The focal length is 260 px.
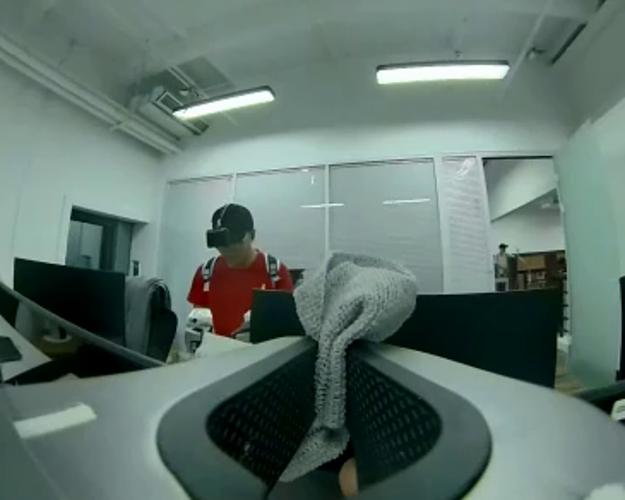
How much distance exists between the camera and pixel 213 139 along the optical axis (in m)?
3.213

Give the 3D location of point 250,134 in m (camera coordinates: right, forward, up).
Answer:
(-0.804, 3.037, 1.446)

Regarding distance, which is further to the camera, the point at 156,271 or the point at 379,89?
the point at 156,271

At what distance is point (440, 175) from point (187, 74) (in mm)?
3404

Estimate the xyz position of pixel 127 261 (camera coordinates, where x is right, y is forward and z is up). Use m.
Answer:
(-2.657, 3.358, -0.223)

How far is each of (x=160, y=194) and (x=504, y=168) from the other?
14.445 ft

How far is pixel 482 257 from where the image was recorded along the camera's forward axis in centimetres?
224.0

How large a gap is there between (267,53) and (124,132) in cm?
215.7

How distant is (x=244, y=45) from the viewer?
2.364 meters

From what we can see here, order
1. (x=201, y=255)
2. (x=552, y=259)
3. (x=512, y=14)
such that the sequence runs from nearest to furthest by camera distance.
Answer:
(x=512, y=14), (x=552, y=259), (x=201, y=255)

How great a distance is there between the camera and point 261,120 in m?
3.004

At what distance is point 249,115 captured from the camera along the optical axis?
3062mm

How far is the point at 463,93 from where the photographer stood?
2.303 meters

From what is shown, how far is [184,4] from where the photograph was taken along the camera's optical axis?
1687 millimetres

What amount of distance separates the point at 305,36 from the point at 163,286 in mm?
2755

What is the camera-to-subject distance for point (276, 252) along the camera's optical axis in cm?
284.5

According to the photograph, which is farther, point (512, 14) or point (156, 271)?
point (156, 271)
